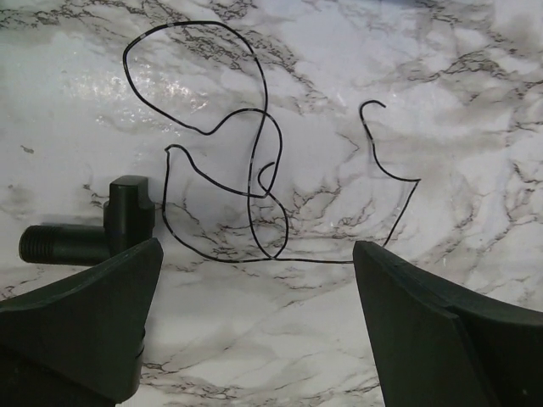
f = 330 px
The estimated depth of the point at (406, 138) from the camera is twenty-one centimetres.
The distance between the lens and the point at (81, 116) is seventeen centimetres.
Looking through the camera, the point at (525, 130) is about twenty-two centimetres away.
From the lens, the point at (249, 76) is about eighteen centimetres away.
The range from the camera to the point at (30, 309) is seven centimetres.
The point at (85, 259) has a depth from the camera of seventeen centimetres.
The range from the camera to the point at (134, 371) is twelve centimetres.
